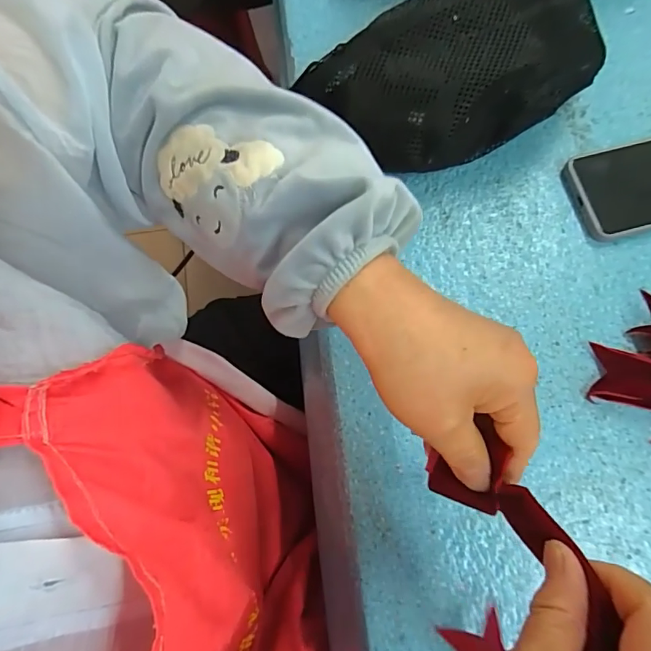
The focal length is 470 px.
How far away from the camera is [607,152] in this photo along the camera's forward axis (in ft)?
1.25

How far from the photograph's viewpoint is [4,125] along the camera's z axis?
0.20 metres

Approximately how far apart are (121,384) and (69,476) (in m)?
0.06

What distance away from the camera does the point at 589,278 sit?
363 millimetres

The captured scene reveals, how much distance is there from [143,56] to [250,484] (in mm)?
305

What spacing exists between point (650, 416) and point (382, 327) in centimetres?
25.5

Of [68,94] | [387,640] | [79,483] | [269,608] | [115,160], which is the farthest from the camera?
[269,608]

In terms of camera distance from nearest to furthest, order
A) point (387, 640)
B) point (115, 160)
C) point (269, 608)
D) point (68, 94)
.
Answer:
1. point (68, 94)
2. point (115, 160)
3. point (387, 640)
4. point (269, 608)

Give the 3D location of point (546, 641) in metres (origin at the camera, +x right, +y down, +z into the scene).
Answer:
(0.081, 0.116, 0.169)

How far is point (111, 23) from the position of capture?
243 millimetres

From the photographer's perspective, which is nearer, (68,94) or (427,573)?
(68,94)

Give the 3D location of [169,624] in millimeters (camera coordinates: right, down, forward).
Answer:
(-65, 126, 200)

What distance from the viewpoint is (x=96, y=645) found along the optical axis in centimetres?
20.3

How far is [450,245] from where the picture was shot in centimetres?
37.8

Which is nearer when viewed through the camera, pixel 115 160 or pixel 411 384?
pixel 411 384

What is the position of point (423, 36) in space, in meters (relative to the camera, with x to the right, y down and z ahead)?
(0.070, -0.205, 0.326)

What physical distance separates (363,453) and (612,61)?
41.5 cm

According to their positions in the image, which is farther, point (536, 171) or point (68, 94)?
point (536, 171)

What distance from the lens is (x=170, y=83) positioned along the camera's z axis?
0.23 meters

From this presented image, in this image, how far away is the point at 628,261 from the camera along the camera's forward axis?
0.37m

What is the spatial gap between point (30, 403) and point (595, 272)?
0.38m

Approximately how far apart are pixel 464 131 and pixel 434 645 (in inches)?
13.84

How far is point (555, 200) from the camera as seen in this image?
38.3 cm
